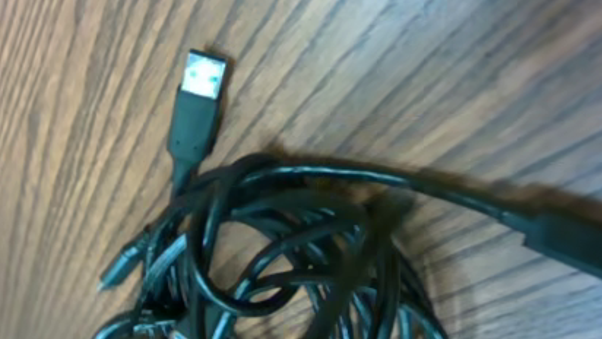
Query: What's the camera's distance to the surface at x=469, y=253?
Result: About 14.0 centimetres
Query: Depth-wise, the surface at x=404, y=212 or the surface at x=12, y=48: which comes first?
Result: The surface at x=404, y=212
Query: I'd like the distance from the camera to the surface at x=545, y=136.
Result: About 12.2 centimetres
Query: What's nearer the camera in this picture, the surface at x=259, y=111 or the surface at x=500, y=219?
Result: The surface at x=500, y=219
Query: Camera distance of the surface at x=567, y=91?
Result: About 11.6 centimetres
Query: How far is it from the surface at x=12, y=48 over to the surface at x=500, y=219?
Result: About 19.9 centimetres
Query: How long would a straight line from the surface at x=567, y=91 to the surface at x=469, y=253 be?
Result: About 4.9 centimetres
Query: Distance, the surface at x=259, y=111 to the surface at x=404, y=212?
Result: About 5.4 centimetres
